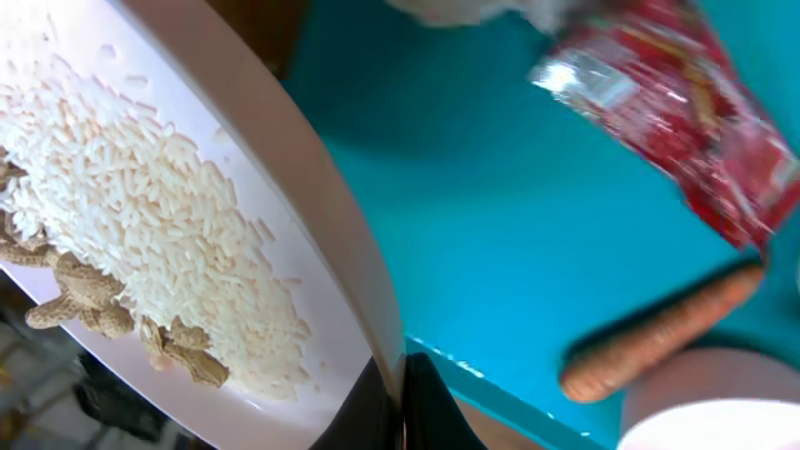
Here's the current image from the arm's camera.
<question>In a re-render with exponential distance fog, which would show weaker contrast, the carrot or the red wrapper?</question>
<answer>the carrot</answer>
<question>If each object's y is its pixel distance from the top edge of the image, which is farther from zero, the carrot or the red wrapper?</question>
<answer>the carrot</answer>
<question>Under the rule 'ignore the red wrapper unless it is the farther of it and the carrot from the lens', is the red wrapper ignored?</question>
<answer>yes</answer>
